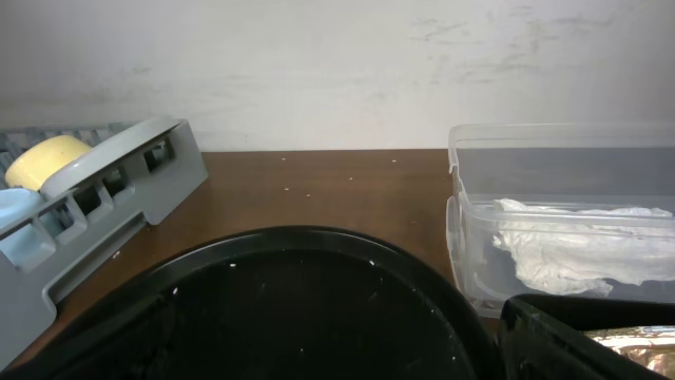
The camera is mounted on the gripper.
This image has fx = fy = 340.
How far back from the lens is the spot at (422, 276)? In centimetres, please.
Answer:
31.6 cm
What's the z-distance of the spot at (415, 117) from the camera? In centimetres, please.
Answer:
58.3 cm
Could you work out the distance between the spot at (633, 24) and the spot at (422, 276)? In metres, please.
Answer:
0.460 m
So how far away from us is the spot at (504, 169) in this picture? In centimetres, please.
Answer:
39.9 cm
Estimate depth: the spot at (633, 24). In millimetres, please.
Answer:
455 mm
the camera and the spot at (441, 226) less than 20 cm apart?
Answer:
No
